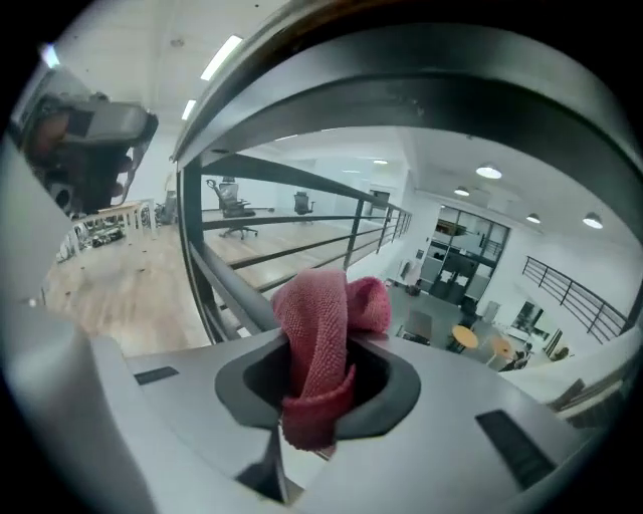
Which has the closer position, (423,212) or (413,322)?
(413,322)

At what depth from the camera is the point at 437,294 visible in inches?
276.84

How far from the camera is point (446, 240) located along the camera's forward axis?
20.949 ft

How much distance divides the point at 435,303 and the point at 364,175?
7.110 m

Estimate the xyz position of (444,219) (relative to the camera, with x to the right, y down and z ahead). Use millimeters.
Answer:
(6102, -1778, 6252)

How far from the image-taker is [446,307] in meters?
6.267

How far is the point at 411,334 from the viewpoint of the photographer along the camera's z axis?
3632 mm

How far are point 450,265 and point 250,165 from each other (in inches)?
360.35

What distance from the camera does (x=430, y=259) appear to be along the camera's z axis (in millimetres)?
7033

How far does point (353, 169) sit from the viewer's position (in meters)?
4.868

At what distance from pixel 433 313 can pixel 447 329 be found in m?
1.050

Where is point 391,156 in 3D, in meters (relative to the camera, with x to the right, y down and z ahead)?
(2.194, -3.132, 4.059)

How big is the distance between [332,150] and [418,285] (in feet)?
26.418

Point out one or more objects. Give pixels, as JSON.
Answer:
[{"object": "folded red-pink woven cloth", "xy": [316, 331]}]

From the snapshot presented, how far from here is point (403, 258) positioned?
761.7 centimetres

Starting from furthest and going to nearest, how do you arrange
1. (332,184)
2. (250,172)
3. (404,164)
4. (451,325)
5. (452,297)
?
(452,297)
(451,325)
(404,164)
(332,184)
(250,172)

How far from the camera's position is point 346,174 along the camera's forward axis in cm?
504.6

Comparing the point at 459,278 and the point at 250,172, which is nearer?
the point at 250,172
